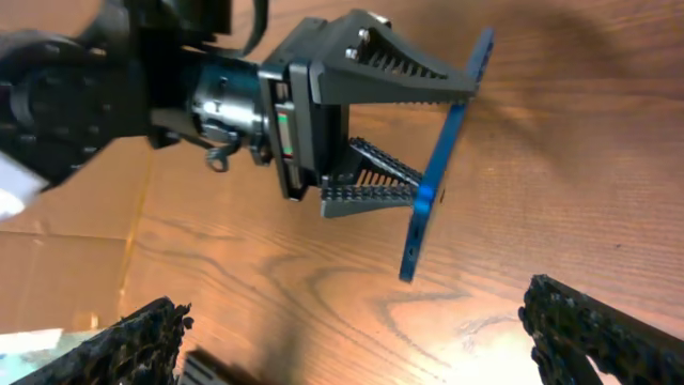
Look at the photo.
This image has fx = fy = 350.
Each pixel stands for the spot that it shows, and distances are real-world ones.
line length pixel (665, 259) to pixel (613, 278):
4 centimeters
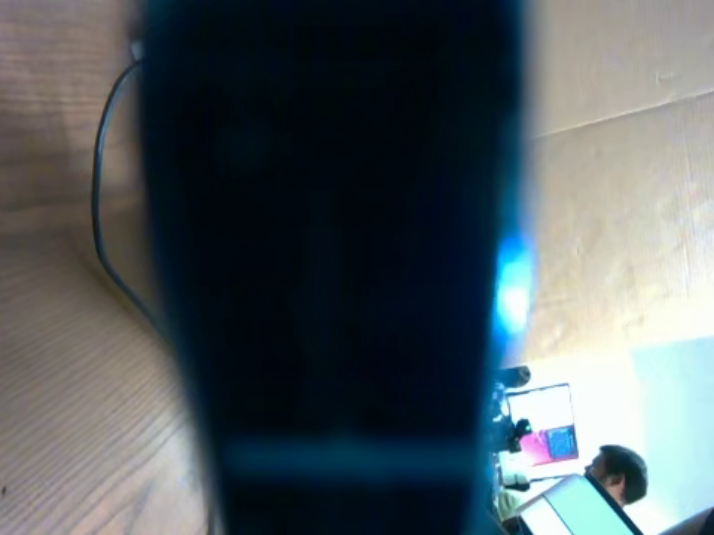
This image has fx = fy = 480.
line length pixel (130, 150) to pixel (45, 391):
21 centimeters
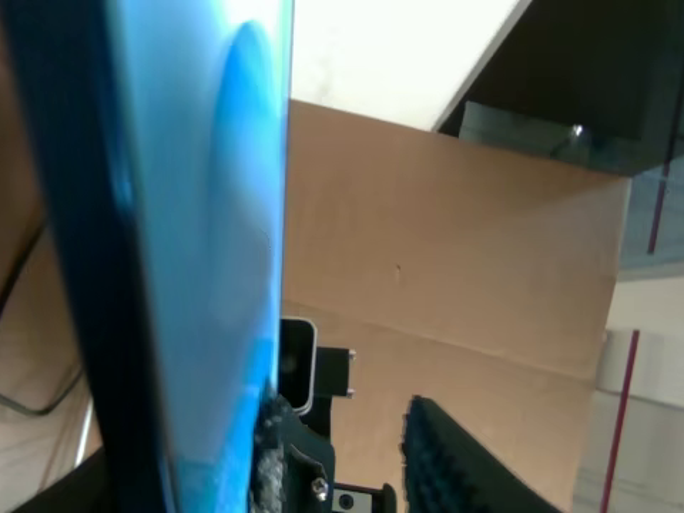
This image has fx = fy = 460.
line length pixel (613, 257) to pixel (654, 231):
184 centimeters
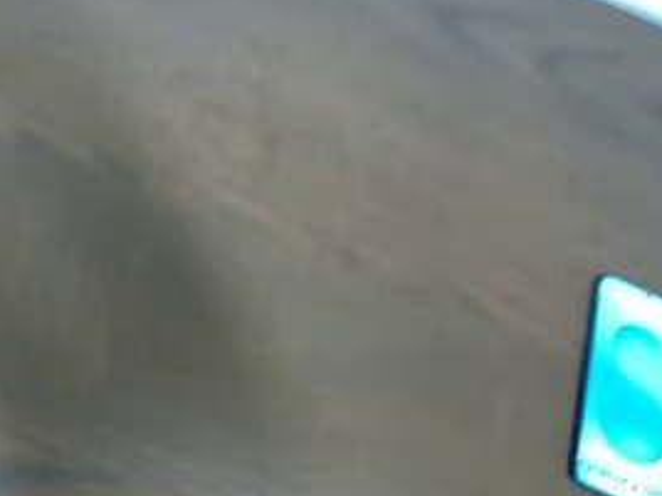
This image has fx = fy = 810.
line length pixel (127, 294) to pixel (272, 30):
24 centimeters
